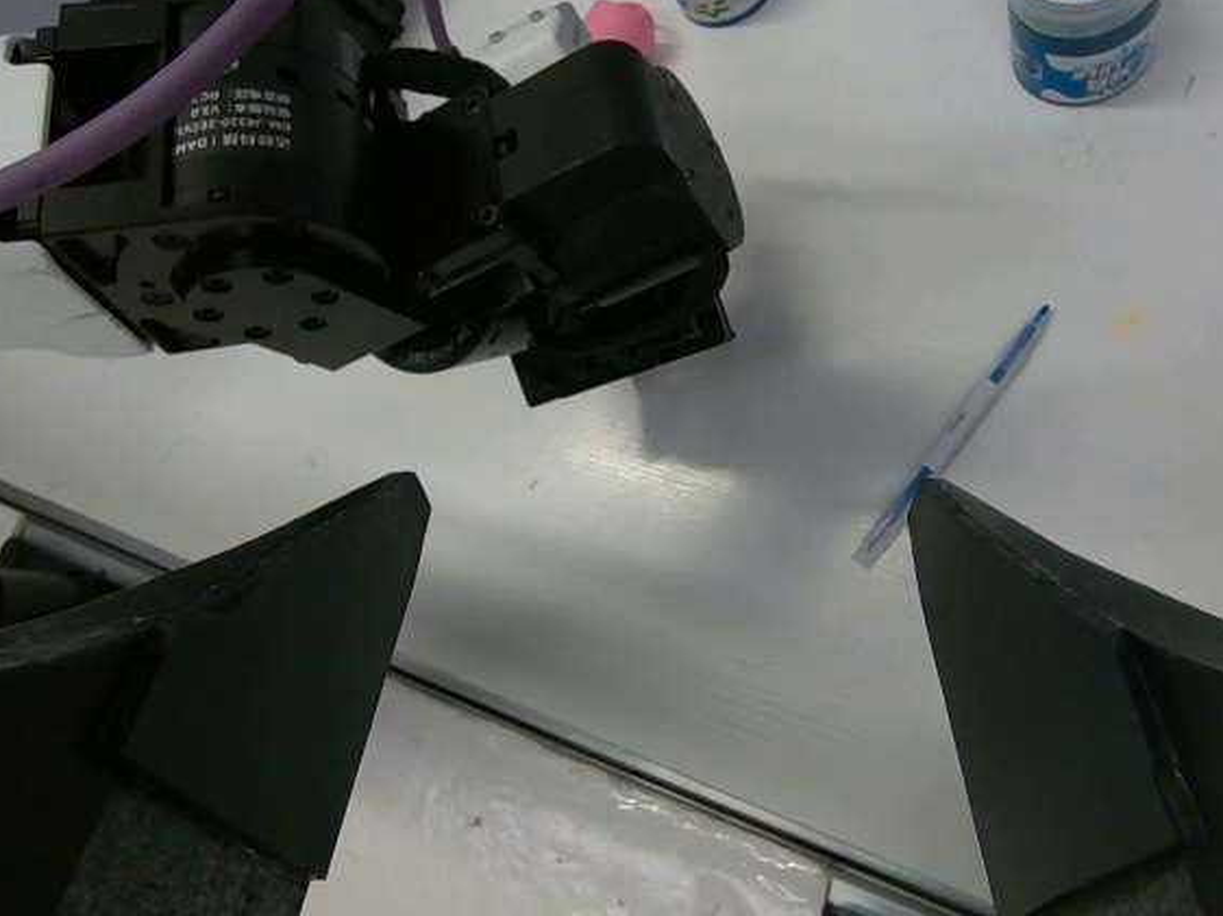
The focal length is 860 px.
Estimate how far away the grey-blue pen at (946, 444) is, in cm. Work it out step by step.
Real size ≈ 14.5 cm
Opposite edges: (859, 563), (1050, 306)
Size in pixels = √((1050 - 859)² + (563 - 306)²) = 320 px
Distance = focal length × real size / size in pixels = 860 × 14.5 / 320 = 39.0 cm
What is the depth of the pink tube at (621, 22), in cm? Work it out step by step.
Real size ≈ 4.2 cm
Opposite edges: (587, 10), (657, 36)
Size in pixels = √((657 - 587)² + (36 - 10)²) = 75 px
Distance = focal length × real size / size in pixels = 860 × 4.2 / 75 = 48.2 cm
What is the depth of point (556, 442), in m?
0.465
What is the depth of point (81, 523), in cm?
59.1
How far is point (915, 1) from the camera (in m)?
0.461
